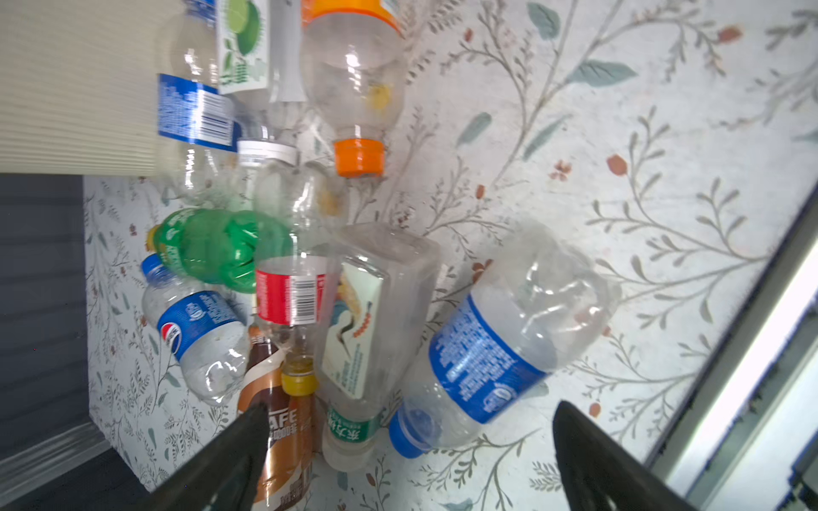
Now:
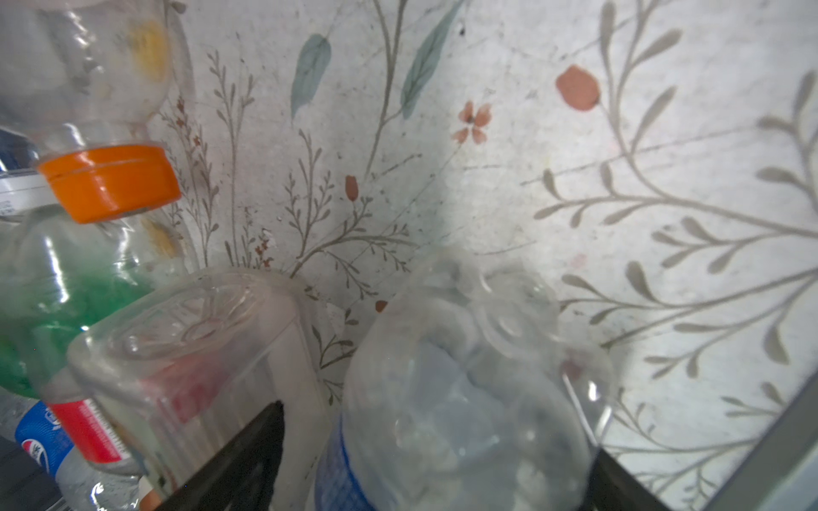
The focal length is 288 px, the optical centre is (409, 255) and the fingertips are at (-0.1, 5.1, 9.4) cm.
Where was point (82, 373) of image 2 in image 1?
[340, 247]
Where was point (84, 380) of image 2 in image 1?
[343, 251]
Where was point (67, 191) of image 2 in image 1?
[343, 156]
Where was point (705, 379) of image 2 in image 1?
[669, 330]
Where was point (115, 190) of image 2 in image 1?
[363, 160]
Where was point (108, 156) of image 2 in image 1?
[367, 144]
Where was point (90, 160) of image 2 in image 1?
[359, 143]
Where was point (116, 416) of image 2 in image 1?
[348, 277]
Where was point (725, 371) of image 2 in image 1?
[680, 326]
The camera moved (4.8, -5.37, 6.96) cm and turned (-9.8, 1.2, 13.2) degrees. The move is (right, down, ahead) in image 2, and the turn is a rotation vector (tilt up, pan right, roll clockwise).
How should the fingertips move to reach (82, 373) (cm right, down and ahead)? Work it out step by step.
Same point in image 1: (340, 247)
Lens distortion: small
Corrected for the turn = (340, 247) rotated by (9.8, -1.2, -13.2) degrees = (327, 214)
Shift in x = 327 - 82 = 245 px
Pixels from centre = 327 - 409 = -82 px
Depth = (focal length * move right - pixels from centre * move ahead) / shift = (288 * 4.8 - (-82) * 6.96) / 245 = (1382.4 - (-570.72)) / 245 = 1953.12 / 245 = 8.0 cm
Right of the camera ~ -9.1 cm
Down from the camera ~ 3.1 cm
Offset = (right, down, depth) - fingertips = (-9.1, 3.1, 8.0) - (-0.1, 5.1, 9.4) = (-9.0, -2.0, -1.4) cm
Between the fingers? no
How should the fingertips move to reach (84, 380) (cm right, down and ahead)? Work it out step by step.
Same point in image 1: (343, 251)
Lens distortion: small
Corrected for the turn = (343, 251) rotated by (9.8, -1.2, -13.2) degrees = (331, 218)
Shift in x = 331 - 84 = 247 px
Pixels from centre = 331 - 409 = -78 px
Depth = (focal length * move right - pixels from centre * move ahead) / shift = (288 * 4.8 - (-78) * 6.96) / 247 = (1382.4 - (-542.88)) / 247 = 1925.28 / 247 = 7.8 cm
Right of the camera ~ -8.8 cm
Down from the camera ~ 3.2 cm
Offset = (right, down, depth) - fingertips = (-8.8, 3.2, 7.8) - (-0.1, 5.1, 9.4) = (-8.7, -1.9, -1.6) cm
Between the fingers? no
